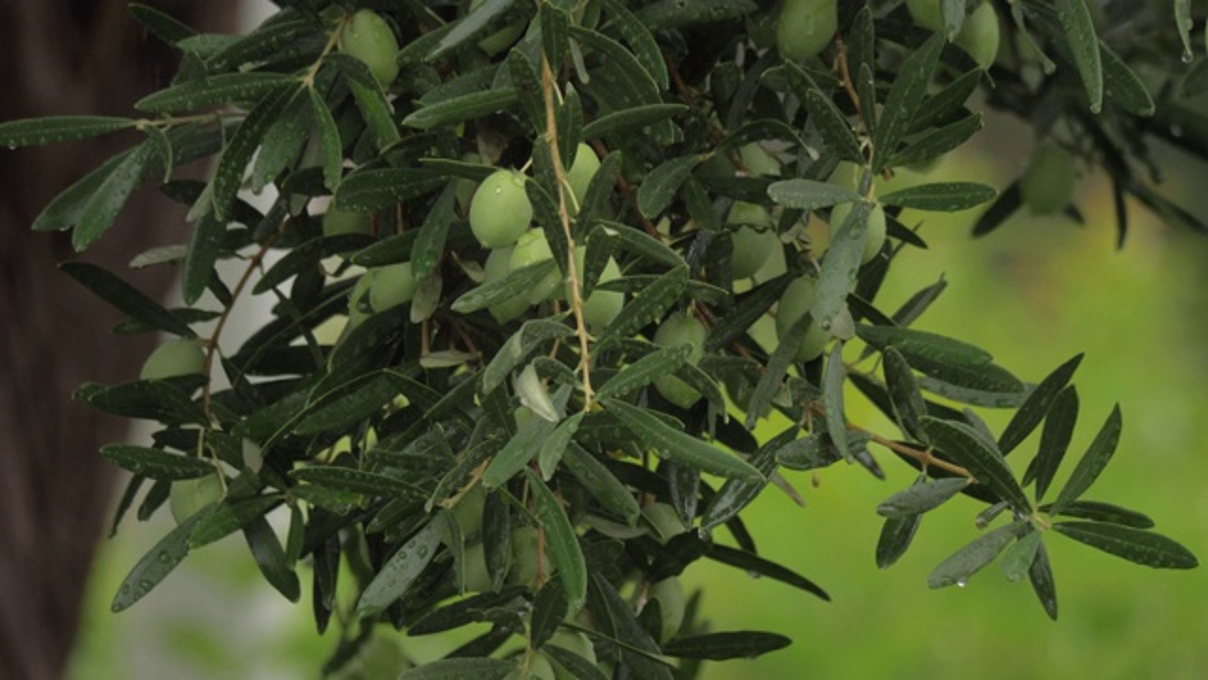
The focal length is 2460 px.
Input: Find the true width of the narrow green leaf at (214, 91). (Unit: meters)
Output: 0.009
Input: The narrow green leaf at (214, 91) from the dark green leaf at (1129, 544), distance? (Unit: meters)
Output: 0.310
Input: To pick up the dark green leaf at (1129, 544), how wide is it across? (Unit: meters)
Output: 0.009
